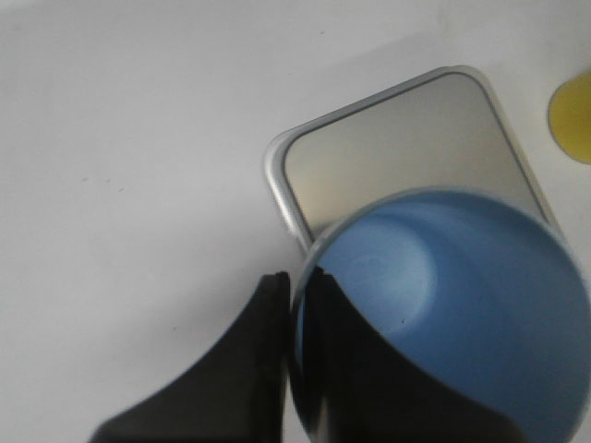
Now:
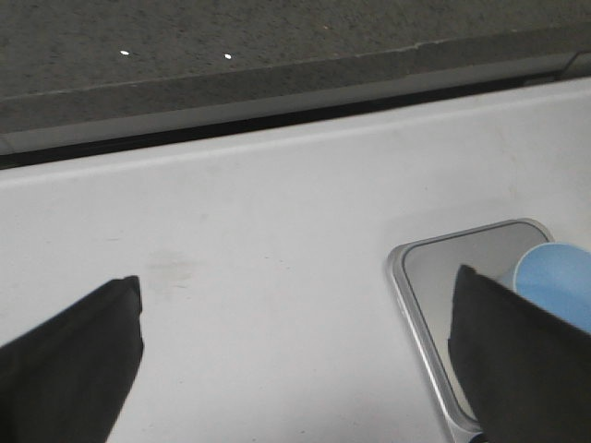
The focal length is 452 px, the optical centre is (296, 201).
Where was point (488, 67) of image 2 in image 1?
out of view
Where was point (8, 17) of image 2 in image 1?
out of view
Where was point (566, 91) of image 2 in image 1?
out of view
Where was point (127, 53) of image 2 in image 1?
out of view
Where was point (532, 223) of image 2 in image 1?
[466, 72]
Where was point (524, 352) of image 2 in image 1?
on the gripper
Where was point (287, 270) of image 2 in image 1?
[120, 190]
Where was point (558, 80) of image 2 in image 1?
out of view
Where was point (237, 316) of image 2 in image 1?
[52, 269]
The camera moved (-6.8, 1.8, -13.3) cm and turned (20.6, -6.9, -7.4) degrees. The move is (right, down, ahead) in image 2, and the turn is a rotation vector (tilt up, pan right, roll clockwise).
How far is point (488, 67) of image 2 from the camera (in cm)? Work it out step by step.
Same point in image 1: out of view, so can't triangulate
Estimated depth ≈ 47.9 cm
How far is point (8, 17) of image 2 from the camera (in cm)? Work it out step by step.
Same point in image 1: out of view, so can't triangulate
Estimated depth ≈ 38.3 cm
